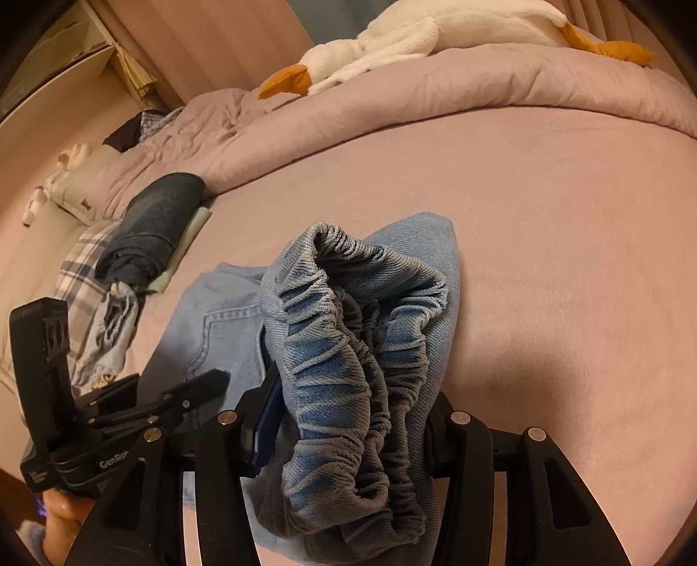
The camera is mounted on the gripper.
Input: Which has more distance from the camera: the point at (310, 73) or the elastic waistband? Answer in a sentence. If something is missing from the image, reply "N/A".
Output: Between the elastic waistband and the point at (310, 73), the greater distance from the camera belongs to the point at (310, 73).
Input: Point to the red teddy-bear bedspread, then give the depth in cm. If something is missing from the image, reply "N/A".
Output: N/A
